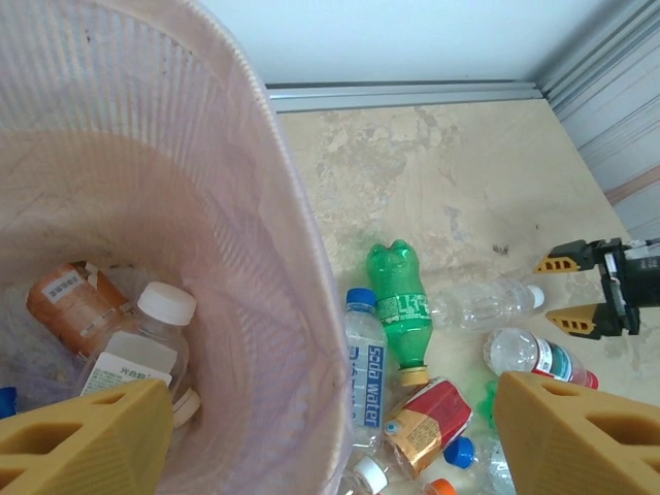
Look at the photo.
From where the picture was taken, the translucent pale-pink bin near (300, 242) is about 14.5 cm away.
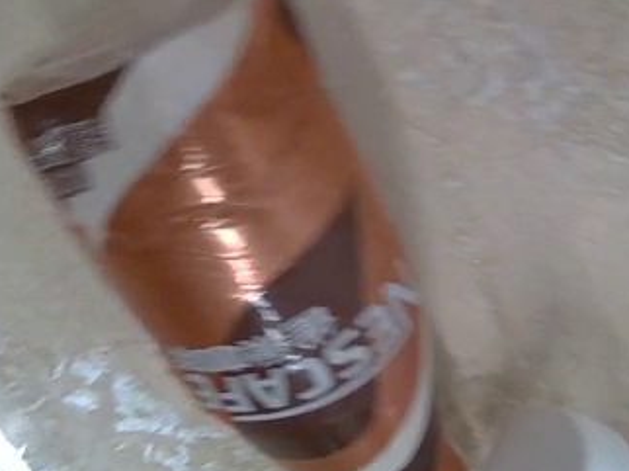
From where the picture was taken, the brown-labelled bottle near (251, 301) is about 13.4 cm away.
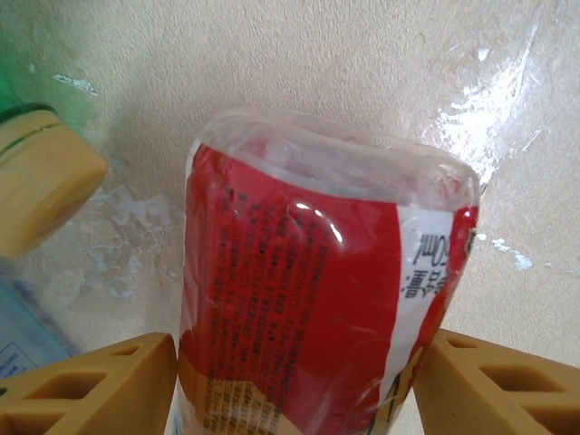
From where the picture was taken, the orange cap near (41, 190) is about 6.9 cm away.
